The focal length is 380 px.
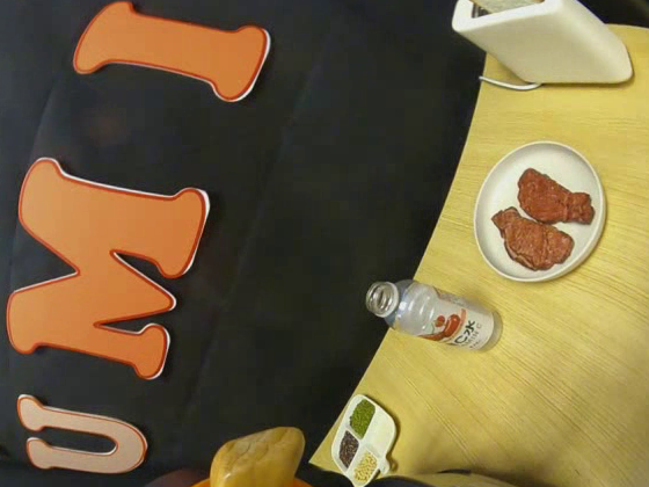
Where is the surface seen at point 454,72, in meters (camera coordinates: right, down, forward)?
(0.272, -0.388, 0.625)

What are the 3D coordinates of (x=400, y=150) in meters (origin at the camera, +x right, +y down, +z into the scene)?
(0.138, -0.187, 0.624)

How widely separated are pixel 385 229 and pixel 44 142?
0.584 meters

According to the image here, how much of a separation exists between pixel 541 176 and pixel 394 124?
26.9cm

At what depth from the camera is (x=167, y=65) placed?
468 mm

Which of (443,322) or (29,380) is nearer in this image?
(443,322)

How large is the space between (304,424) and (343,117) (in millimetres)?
702

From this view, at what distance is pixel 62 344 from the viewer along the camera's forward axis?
496mm

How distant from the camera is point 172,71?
0.473 metres

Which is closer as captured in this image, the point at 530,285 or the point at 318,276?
the point at 530,285

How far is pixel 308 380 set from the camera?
27.03 inches

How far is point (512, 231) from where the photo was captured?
0.472 metres

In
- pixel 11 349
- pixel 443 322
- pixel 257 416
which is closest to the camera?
pixel 443 322

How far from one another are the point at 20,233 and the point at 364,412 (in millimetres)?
700

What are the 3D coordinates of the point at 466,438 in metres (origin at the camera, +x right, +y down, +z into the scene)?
(0.214, 0.285, 0.417)

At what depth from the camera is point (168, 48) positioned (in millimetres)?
461

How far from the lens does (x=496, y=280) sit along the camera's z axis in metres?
0.496

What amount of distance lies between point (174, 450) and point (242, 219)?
58.7 cm

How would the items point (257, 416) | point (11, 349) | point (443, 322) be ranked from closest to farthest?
point (443, 322), point (11, 349), point (257, 416)

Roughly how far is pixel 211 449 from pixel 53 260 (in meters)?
0.569

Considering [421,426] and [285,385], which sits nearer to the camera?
[421,426]

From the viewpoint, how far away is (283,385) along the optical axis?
67.1cm

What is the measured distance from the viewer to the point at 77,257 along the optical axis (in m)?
0.480
